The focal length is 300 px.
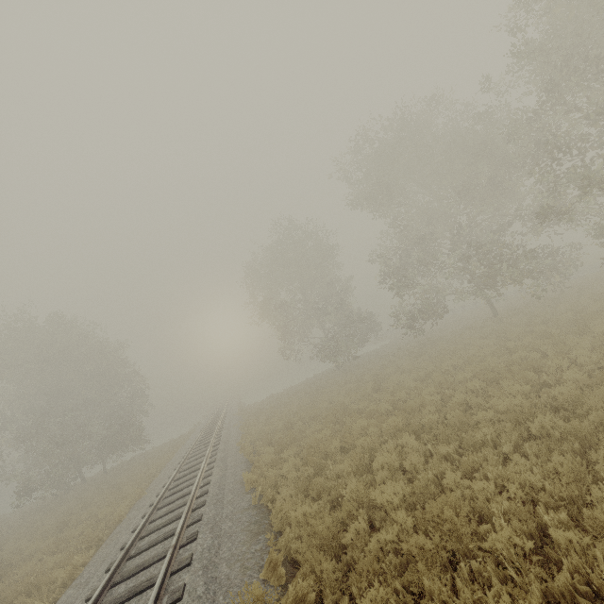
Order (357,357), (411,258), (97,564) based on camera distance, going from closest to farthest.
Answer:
(97,564) < (411,258) < (357,357)

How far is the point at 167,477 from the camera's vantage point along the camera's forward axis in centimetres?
1591

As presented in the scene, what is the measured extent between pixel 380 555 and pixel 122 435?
3025cm

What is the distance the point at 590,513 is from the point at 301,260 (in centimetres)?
2792

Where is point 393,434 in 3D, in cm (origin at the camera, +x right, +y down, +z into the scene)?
(295, 429, 978)

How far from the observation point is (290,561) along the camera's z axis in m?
6.09

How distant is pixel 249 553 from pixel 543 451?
6.20 m

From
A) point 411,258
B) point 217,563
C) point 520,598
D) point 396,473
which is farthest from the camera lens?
point 411,258

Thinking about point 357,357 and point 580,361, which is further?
point 357,357

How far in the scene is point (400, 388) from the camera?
1417 cm

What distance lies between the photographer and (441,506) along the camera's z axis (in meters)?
5.12

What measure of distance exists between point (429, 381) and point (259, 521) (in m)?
9.40

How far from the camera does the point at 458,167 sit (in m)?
20.8

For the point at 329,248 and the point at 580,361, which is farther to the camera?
the point at 329,248

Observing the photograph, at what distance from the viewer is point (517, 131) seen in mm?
14273

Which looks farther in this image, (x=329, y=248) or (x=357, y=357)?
(x=329, y=248)

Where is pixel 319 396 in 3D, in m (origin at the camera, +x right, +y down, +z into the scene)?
(1.31, 7.12, 22.66)

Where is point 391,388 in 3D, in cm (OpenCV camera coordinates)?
(450, 436, 1525)

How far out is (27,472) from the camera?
2728 centimetres

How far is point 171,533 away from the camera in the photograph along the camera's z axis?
8344 millimetres

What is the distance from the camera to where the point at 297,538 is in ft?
21.5

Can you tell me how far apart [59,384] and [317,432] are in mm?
26885

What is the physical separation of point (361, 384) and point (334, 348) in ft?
34.5
